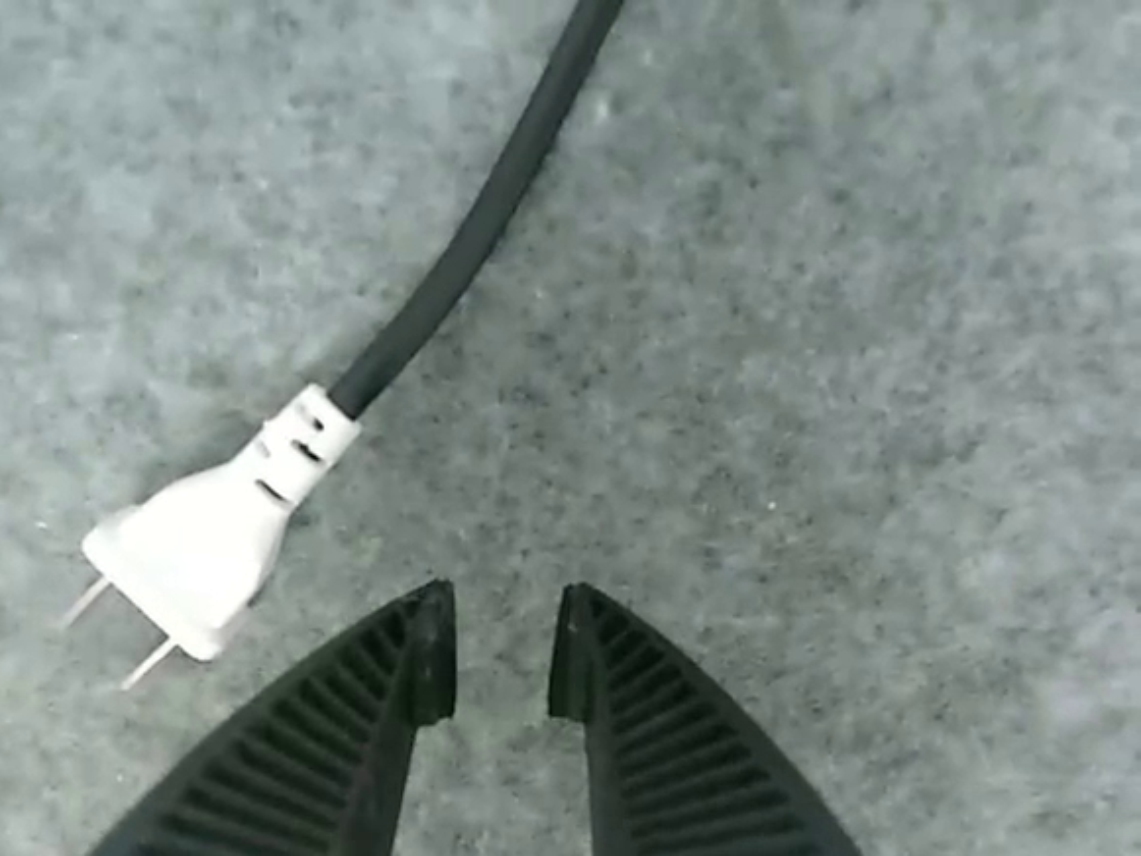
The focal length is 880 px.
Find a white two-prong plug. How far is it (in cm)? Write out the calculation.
Pixel: (187, 554)
Endpoints: (138, 608), (344, 415)
Size in pixels = √((344 − 138)² + (608 − 415)²) = 282 px
Real size ≈ 3.8 cm
Distance = focal length × real size / size in pixels = 880 × 3.8 / 282 = 11.9 cm
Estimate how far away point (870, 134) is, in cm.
12.6
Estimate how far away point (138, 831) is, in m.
0.082
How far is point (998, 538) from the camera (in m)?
0.134
